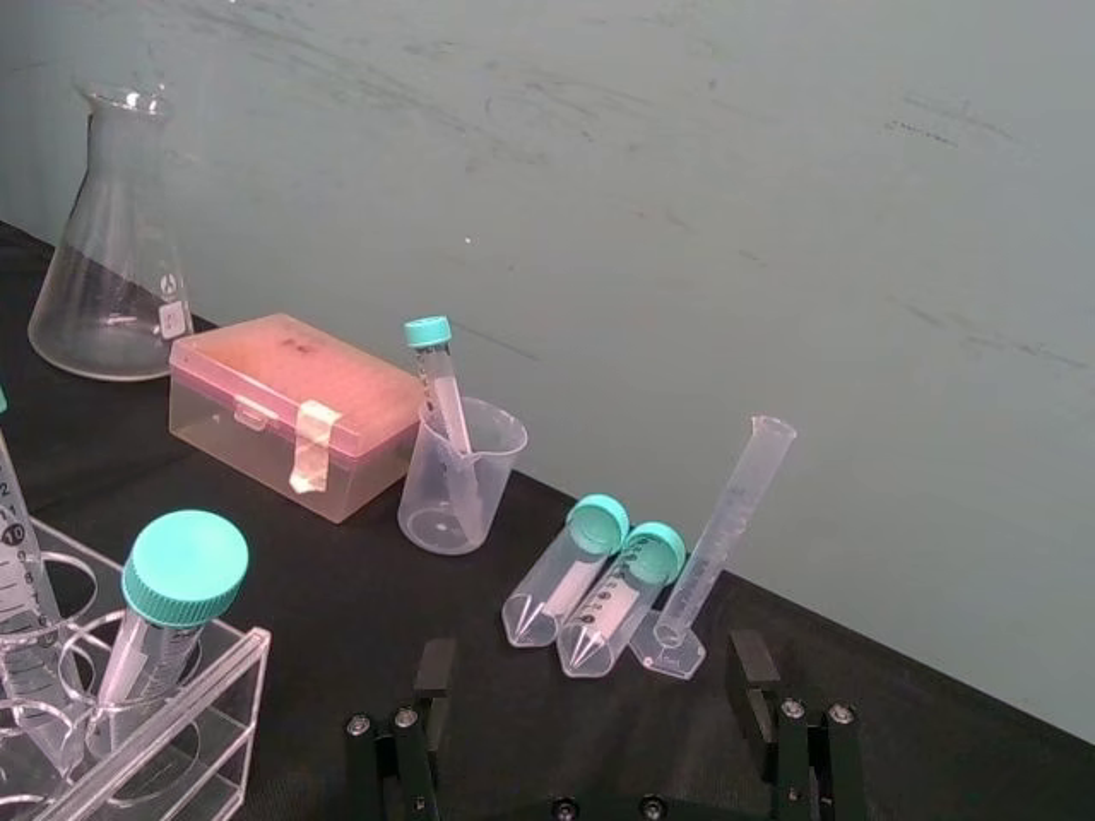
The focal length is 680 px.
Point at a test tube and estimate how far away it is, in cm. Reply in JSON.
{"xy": [565, 572], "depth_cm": 35.2}
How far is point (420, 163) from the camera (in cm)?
68.1
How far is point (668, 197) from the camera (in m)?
0.60
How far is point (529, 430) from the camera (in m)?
0.73
